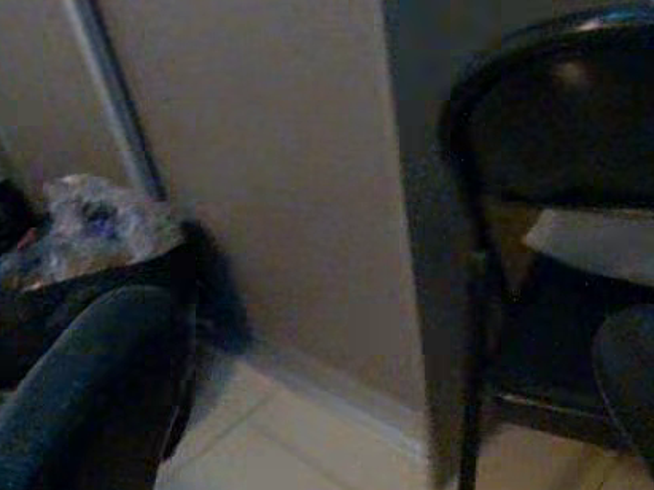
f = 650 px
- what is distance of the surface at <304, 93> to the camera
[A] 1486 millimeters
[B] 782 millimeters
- [B]
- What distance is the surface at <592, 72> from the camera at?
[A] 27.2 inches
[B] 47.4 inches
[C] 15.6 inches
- [C]
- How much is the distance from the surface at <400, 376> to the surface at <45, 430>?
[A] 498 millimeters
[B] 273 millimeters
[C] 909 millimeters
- [C]
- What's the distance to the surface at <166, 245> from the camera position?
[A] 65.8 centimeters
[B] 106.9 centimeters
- [B]
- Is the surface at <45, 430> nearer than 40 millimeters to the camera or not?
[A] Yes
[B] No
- [B]
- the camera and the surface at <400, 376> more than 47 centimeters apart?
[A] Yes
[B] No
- [A]
